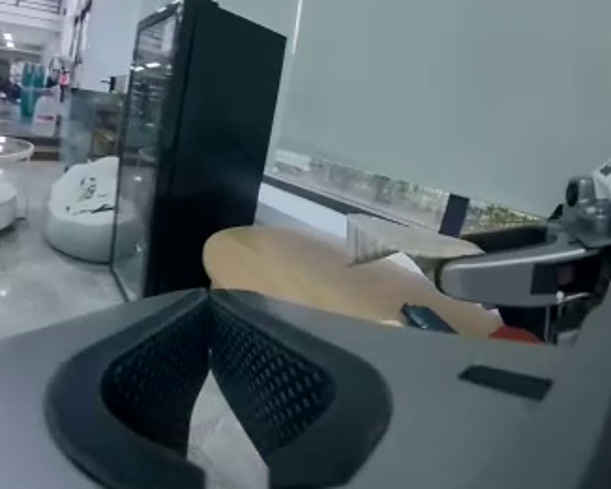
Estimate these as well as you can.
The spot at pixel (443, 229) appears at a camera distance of 44.9 in.
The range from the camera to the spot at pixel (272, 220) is 49.5 in.
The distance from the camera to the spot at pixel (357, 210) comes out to 54.0 in.
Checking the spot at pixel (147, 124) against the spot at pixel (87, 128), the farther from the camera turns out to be the spot at pixel (87, 128).
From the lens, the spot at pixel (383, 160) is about 44.7 in away.
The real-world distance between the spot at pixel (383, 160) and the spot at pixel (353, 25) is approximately 23.4 in.
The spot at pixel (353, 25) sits 40.1 in from the camera.
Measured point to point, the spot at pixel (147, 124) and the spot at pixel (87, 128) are 73.8 in apart.
